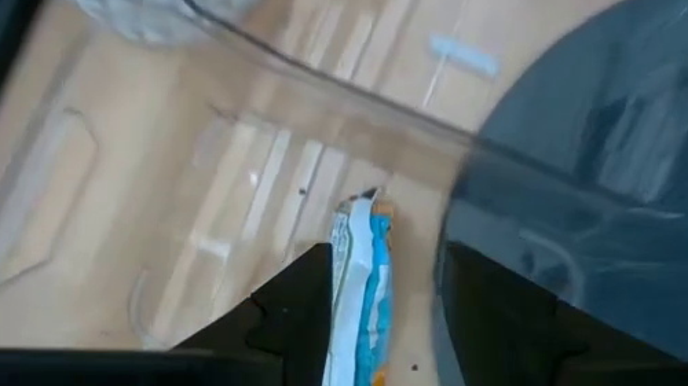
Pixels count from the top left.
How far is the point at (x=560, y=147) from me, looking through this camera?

9.8 inches

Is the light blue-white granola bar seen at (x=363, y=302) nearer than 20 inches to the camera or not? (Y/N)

Y

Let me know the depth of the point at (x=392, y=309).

9.7 inches

